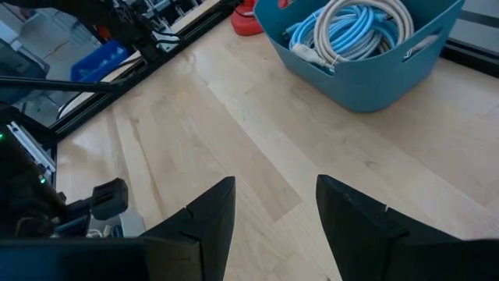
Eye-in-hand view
Determine whether the blue bin located at (366, 47) is positioned to the right of the gripper in the frame.
(A) Yes (B) No

(A)

After going 130 mm forward, am I still short of the blue bin located at (366, 47)?
(A) Yes (B) No

(A)

In the wrist camera's image, what's the vertical gap between the blue bin located at (366, 47) and the gripper's pointing direction?
(A) down by 57 mm (B) up by 57 mm

(B)

